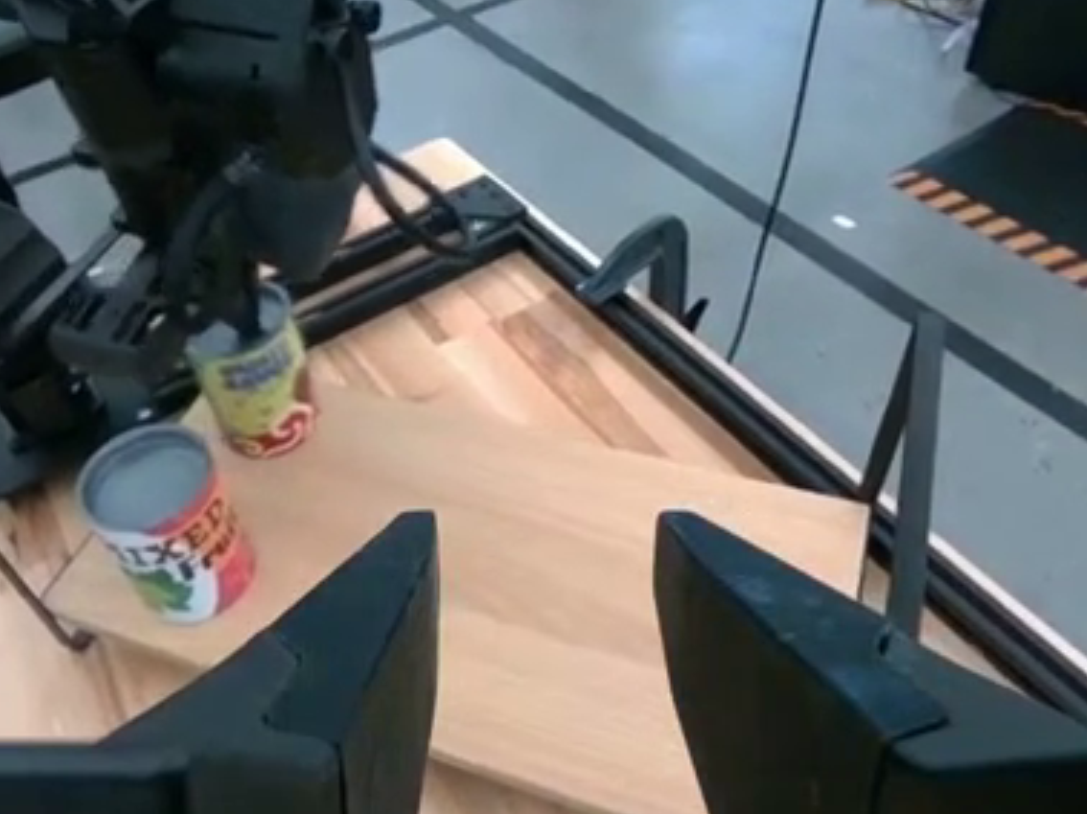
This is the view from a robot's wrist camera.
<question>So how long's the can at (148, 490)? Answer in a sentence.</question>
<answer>My estimate is 10.1cm.</answer>
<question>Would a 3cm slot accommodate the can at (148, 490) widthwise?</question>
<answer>no</answer>
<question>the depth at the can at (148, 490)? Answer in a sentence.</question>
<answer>The can at (148, 490) sits about 44.8cm away.</answer>
